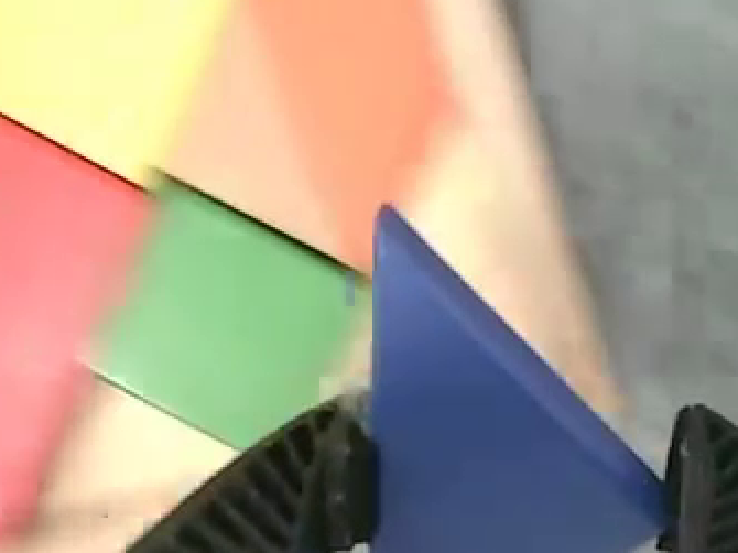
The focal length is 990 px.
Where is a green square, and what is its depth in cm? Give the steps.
Location: (230, 327)
Edges: (134, 277), (326, 377)
Size in pixels = √((326 − 134)² + (377 − 277)²) = 216 px
Actual size ≈ 3.5 cm
Depth = focal length × actual size ÷ size in pixels = 990 × 3.5 ÷ 216 = 16.0 cm
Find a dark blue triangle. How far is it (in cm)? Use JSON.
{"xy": [472, 459], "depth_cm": 12.1}
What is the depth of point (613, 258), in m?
0.173
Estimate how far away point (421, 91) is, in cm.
16.0
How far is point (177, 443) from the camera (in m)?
0.176
